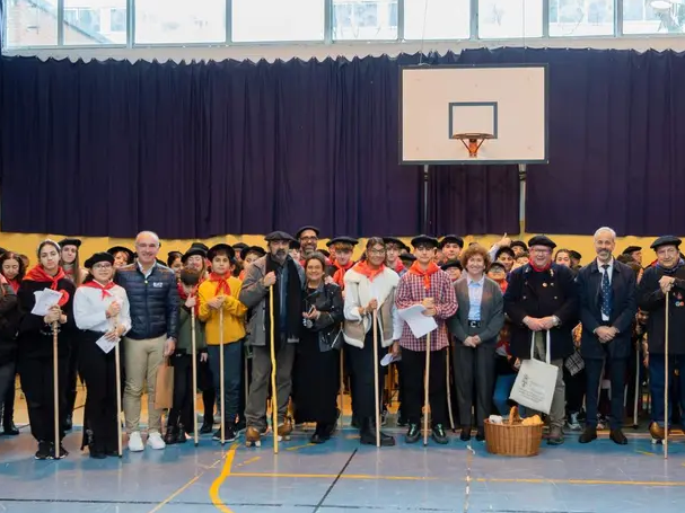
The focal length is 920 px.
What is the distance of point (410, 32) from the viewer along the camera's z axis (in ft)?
41.9

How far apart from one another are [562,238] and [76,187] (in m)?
6.77

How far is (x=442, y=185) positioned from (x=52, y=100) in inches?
222

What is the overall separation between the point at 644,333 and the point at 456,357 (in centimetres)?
171

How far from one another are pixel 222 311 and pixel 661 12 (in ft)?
27.3

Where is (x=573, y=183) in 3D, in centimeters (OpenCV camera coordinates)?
(306, -97, 1222)

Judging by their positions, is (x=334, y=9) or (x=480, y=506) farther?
(x=334, y=9)

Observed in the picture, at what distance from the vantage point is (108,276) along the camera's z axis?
22.1 ft

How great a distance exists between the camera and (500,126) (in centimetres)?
1151

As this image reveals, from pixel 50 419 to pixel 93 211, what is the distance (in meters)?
6.68

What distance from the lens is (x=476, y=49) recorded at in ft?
40.6

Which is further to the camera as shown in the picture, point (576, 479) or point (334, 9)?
point (334, 9)

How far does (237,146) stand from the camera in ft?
41.8

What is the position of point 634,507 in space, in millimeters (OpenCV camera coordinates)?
(1664, 1433, 5172)

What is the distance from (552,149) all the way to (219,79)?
15.2 ft

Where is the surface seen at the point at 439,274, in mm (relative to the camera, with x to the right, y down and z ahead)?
(772, 146, 7297)

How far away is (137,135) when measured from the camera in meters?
12.9

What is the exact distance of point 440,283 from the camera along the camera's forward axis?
7267mm

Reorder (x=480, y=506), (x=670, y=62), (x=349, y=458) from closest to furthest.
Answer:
1. (x=480, y=506)
2. (x=349, y=458)
3. (x=670, y=62)

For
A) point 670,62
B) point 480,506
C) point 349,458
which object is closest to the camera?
point 480,506

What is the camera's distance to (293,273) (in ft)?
23.9

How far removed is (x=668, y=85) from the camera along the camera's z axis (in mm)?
12111
